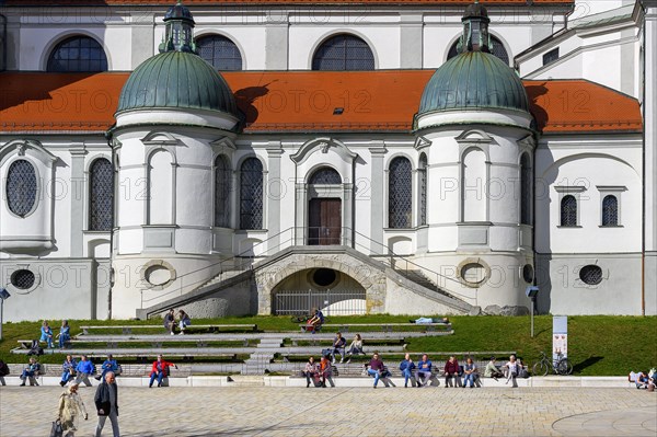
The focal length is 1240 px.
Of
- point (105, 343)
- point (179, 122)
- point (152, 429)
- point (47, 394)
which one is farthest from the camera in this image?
point (179, 122)

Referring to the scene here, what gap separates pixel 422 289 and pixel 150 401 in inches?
723

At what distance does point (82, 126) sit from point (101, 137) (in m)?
0.95

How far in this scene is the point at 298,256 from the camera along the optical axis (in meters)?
50.9

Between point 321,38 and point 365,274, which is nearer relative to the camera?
point 365,274

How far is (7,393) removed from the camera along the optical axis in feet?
115

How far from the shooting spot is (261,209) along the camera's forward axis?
54375 millimetres

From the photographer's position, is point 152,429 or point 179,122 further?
point 179,122

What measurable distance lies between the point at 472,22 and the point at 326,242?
37.9ft

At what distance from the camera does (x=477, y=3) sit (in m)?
54.5

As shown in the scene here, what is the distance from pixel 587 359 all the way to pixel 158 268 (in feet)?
63.0

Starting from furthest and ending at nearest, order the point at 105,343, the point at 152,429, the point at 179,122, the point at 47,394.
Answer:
the point at 179,122, the point at 105,343, the point at 47,394, the point at 152,429

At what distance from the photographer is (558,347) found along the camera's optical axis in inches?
1533

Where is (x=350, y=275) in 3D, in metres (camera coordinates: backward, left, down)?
(-50.34, -0.91, 2.32)

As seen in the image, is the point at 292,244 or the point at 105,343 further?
the point at 292,244

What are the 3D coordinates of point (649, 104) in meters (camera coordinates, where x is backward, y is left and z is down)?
(-51.50, -13.37, -4.74)

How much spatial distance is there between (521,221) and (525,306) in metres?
3.63

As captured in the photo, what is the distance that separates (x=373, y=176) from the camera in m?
54.0

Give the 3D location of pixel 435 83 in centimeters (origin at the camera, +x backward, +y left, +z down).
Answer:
(-5244, -452, -570)

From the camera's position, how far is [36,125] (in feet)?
179

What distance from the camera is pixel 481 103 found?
168 feet

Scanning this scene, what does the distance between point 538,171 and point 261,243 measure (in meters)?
12.5

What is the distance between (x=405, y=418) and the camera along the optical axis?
2748cm
